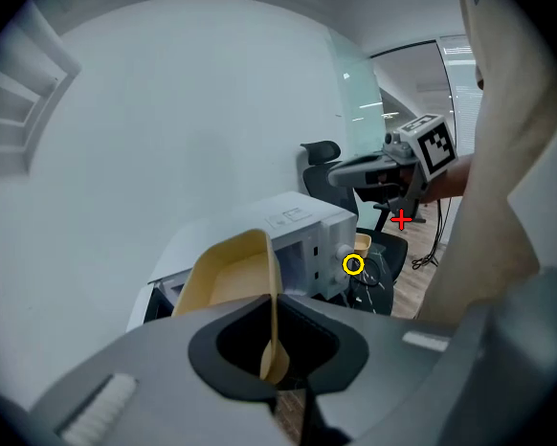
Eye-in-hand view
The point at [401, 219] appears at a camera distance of 7.7in.
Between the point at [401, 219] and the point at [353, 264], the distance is 12.6in.
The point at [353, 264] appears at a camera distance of 18.4in.
